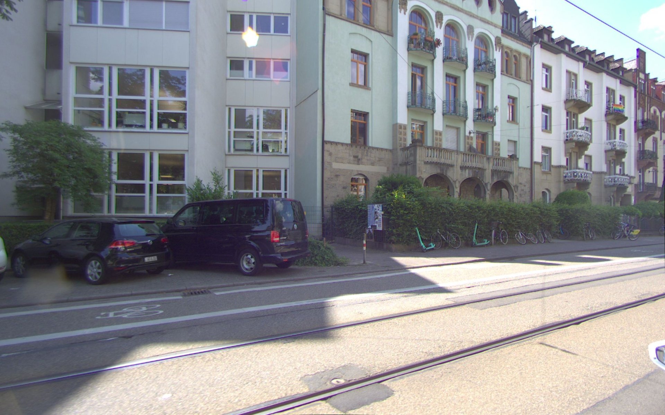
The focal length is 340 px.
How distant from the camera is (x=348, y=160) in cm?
1973

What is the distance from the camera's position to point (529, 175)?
28730mm

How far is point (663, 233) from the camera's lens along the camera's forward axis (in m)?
25.2

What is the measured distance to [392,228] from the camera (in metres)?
13.5

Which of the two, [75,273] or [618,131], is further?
[618,131]

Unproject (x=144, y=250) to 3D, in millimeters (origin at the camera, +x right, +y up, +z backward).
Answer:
(-4478, -911, -7999)

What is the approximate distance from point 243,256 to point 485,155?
63.4 feet

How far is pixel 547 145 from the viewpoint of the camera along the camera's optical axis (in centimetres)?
3062

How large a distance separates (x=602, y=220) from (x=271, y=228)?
949 inches

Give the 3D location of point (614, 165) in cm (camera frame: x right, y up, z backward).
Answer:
(2987, 458, -3641)

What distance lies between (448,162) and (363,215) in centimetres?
846

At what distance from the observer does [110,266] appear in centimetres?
735

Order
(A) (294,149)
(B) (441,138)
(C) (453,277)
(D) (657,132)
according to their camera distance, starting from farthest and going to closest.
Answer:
(D) (657,132)
(B) (441,138)
(A) (294,149)
(C) (453,277)

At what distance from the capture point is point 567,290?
21.8 ft

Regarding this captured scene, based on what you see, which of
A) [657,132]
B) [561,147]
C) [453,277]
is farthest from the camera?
[657,132]

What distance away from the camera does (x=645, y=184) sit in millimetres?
41450

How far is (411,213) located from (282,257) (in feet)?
23.4

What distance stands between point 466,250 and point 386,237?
315 cm

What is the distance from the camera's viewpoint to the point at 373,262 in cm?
1042

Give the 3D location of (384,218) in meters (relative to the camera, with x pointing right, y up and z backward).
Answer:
(2.00, -0.34, -13.88)

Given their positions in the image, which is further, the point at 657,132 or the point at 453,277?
the point at 657,132

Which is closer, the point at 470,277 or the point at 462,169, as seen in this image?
the point at 470,277

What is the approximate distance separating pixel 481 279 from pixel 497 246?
7731 mm
